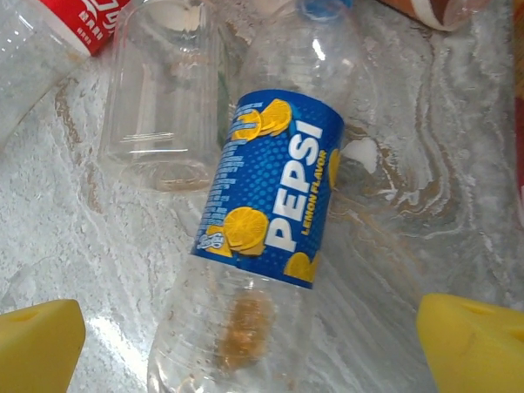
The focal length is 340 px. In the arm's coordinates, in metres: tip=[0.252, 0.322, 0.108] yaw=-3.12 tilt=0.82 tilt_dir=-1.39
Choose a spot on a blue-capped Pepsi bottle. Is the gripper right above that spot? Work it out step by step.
Blue-capped Pepsi bottle: pixel (234, 329)
Going straight down, the gripper lands at: (268, 312)
Offset right in the image ≈ -0.012 m
Offset up in the image ≈ -0.006 m
Image right, in the arm's axes = (cos(yaw), sin(yaw)) = (cos(-3.12), sin(-3.12)) = (-1.000, -0.022)
Image up, in the arm's axes = (-sin(yaw), cos(yaw)) = (0.022, -1.000)
Move = offset right × image right + offset up × image up = -0.012 × (-1.000, -0.022) + (-0.006) × (0.022, -1.000) = (0.012, 0.006) m
New position = tip + move = (0.252, 0.322) + (0.012, 0.006) = (0.264, 0.328) m
Length of the move = √(0.012² + 0.006²) = 0.013 m
Lined up (within 0.02 m)? 0.013 < 0.02, so yes
